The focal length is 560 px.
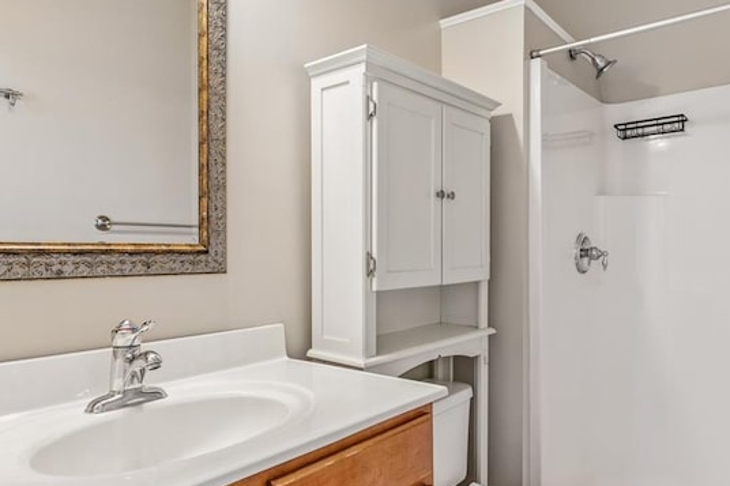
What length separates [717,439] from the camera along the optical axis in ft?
7.55

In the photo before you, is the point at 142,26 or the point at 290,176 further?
the point at 290,176

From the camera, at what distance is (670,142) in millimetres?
2485

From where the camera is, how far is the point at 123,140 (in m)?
1.23

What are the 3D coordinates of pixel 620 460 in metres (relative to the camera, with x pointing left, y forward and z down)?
(-1.17, 2.46, 0.99)

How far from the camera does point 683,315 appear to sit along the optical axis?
7.95ft

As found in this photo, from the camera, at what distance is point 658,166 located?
252 cm

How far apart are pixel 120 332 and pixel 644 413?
232 centimetres

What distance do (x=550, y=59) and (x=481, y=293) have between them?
95 cm

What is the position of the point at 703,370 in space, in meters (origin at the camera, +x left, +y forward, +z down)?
(-1.48, 2.35, 0.56)

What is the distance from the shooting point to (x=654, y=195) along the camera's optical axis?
8.28 ft

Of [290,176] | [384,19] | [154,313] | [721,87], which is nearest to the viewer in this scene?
[154,313]

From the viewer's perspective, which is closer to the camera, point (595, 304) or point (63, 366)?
point (63, 366)

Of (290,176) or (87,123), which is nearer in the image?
(87,123)

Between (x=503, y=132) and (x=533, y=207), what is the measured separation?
0.30 meters

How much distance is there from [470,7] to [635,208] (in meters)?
1.18

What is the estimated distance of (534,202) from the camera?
1.99m

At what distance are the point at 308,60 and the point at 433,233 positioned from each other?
0.62 m

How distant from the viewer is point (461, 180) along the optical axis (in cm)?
181

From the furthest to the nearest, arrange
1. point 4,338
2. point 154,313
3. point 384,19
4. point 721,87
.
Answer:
1. point 721,87
2. point 384,19
3. point 154,313
4. point 4,338

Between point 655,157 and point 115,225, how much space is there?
91.4 inches

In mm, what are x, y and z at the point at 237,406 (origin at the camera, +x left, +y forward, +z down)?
(267, 1174, 344)

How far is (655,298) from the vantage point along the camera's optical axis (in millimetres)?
2493
